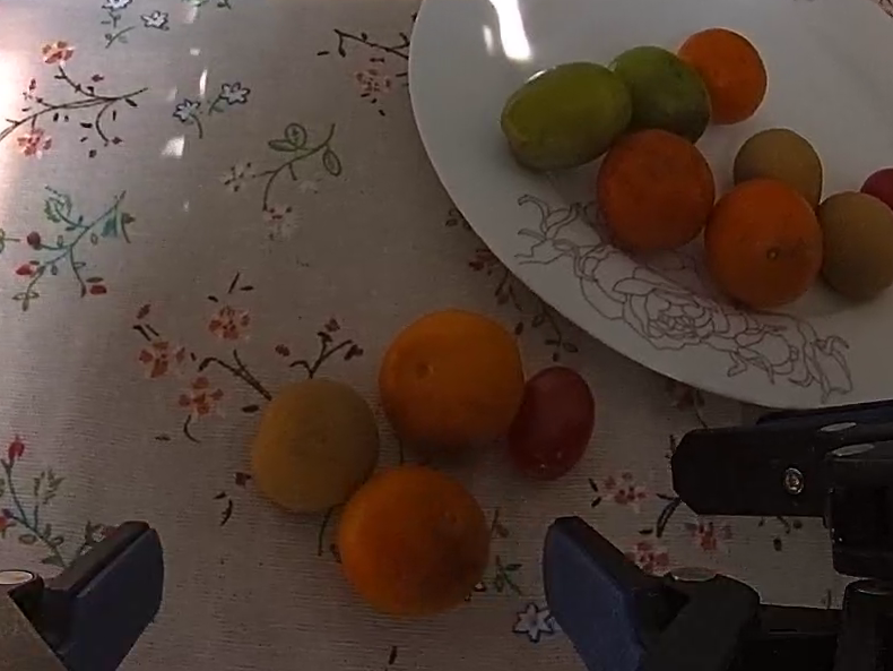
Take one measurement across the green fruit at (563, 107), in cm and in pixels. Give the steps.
Actual size ≈ 2.6 cm
Edges: (547, 70), (587, 160)
Apparent size = √((587 - 547)² + (160 - 70)²) = 98 px
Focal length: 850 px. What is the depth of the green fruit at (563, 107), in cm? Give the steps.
Depth = focal length × actual size / apparent size = 850 × 2.6 / 98 = 22.6 cm
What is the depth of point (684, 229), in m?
0.204
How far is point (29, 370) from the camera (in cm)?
20.4
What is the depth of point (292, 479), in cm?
17.6
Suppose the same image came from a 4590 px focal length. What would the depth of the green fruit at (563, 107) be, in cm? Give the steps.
Depth = focal length × actual size / apparent size = 4590 × 2.6 / 98 = 121.8 cm
